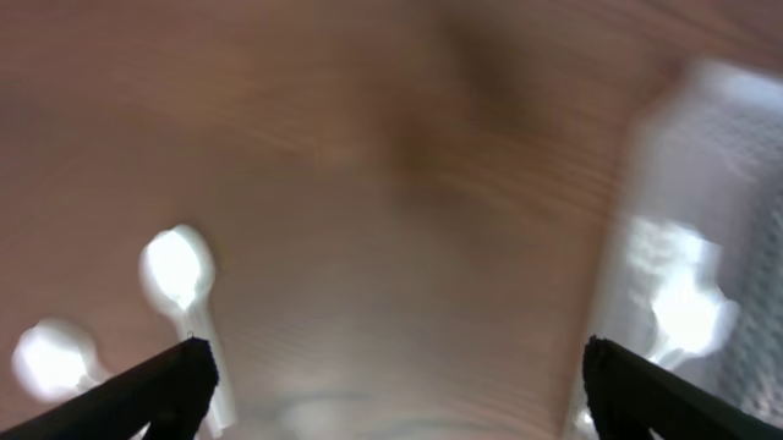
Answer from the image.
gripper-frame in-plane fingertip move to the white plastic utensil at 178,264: Left: 18.3 cm; down: 10.8 cm.
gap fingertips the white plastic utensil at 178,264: 30.0 cm.
